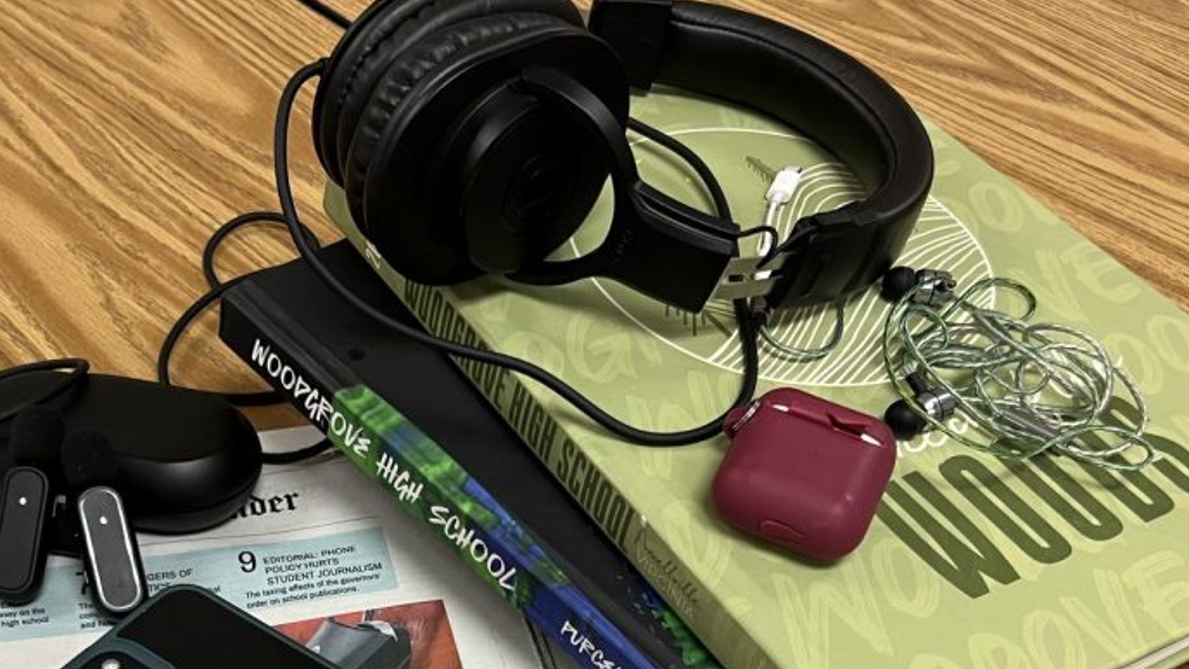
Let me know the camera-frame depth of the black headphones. 53.8 cm
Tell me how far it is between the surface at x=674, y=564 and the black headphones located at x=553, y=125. 13.4 cm
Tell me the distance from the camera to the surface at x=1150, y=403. 57.5 cm
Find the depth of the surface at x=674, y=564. 52.6 cm
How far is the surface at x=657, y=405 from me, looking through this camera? 55.8 cm
